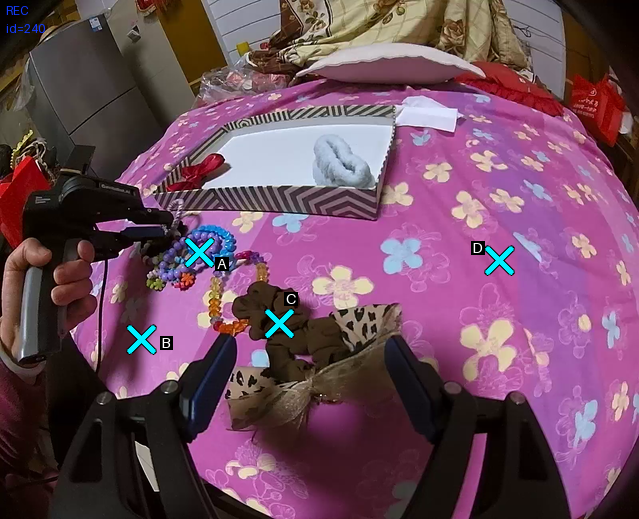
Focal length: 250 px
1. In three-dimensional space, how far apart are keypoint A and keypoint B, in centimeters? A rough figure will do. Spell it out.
Twelve centimetres.
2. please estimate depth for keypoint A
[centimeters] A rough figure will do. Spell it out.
Twenty-four centimetres.
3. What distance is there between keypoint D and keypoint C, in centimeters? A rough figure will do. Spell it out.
Eighteen centimetres.
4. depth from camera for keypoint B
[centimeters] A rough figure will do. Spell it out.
Twenty-one centimetres.
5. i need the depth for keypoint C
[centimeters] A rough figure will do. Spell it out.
Fourteen centimetres.
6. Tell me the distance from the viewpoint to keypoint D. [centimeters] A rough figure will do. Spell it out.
Sixteen centimetres.
